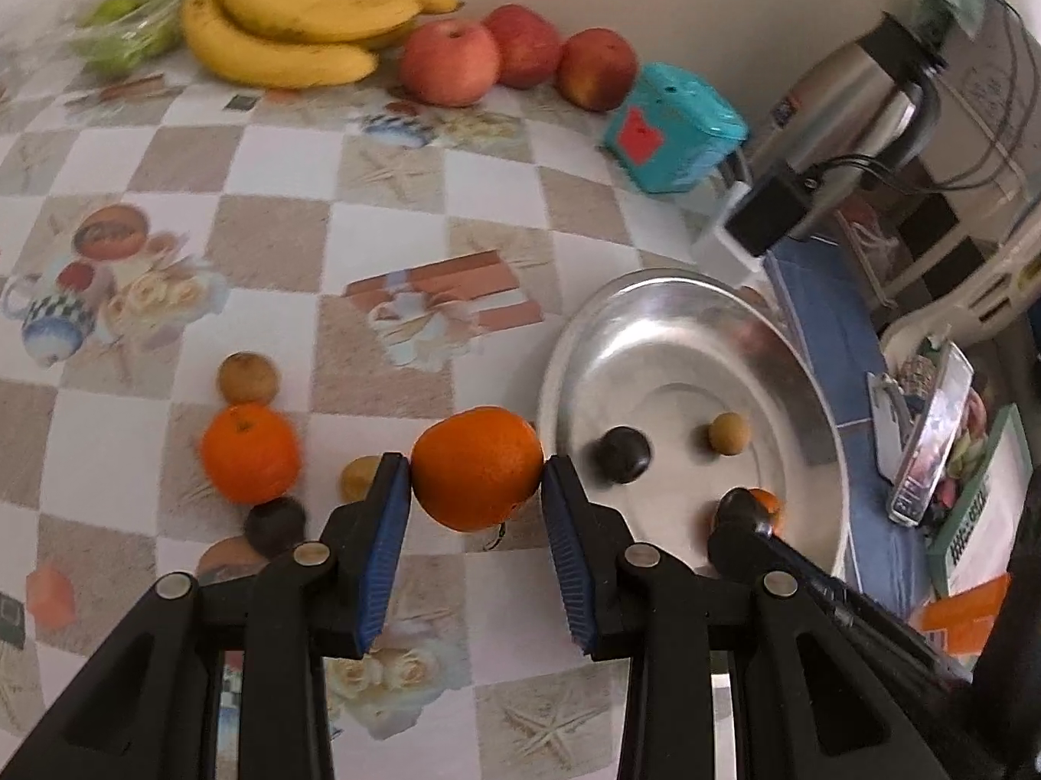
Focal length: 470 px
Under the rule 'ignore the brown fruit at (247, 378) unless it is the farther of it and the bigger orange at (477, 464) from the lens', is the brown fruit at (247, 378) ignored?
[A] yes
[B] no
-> [B] no
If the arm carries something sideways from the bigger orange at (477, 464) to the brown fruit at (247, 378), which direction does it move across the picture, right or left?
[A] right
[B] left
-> [B] left
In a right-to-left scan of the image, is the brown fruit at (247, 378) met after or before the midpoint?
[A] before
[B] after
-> [B] after
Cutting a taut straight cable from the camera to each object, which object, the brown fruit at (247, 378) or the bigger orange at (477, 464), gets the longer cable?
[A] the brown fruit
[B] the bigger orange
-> [A] the brown fruit
